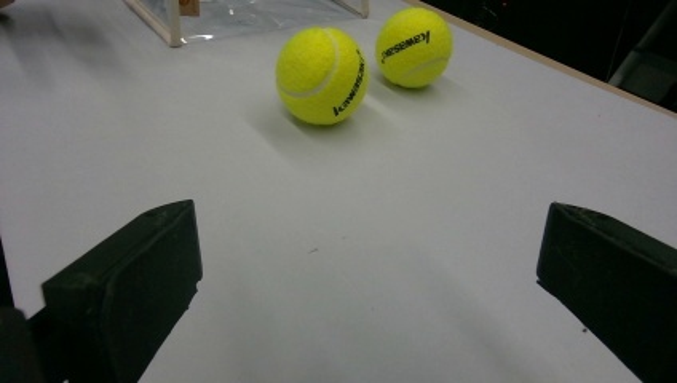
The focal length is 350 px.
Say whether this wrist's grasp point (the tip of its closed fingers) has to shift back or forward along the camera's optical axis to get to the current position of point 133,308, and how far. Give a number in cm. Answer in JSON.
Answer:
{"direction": "back", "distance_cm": 5.2}

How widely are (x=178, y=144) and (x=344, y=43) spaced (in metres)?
0.13

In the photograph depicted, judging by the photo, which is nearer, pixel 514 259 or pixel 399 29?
pixel 514 259

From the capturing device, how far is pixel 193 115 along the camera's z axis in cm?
25.4

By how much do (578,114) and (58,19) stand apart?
510 mm

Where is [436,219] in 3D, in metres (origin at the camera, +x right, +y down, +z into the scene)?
(0.059, 0.017, 0.207)

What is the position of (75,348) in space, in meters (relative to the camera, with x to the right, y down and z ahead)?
(-0.041, 0.025, 0.054)

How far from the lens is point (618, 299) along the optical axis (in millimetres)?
69

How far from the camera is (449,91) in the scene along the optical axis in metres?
0.33

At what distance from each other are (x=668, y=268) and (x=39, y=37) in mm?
436

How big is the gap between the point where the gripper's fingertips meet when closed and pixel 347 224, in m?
0.09

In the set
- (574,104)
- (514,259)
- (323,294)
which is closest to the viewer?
(323,294)

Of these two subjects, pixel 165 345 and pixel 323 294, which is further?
pixel 323 294

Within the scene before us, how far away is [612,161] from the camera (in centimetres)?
27.5

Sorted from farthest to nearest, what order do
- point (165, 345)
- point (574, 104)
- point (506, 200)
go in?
1. point (574, 104)
2. point (506, 200)
3. point (165, 345)

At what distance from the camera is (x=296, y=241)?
7.23 inches

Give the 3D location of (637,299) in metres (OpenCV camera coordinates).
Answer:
(0.057, 0.021, 0.065)

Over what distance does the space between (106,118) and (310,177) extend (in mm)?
150

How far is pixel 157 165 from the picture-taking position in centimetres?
21.3

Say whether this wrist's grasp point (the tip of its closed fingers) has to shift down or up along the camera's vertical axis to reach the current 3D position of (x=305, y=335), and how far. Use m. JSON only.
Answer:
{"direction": "down", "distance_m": 0.056}

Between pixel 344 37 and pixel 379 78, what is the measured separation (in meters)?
0.10

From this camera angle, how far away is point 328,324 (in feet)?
0.50

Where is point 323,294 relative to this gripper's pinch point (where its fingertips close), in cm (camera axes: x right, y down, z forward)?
(-1.6, 4.2, 5.1)

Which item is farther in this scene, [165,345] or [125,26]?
[125,26]

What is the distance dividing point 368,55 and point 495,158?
18.1 centimetres

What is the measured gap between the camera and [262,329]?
0.15 m

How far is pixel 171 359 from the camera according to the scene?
136 millimetres
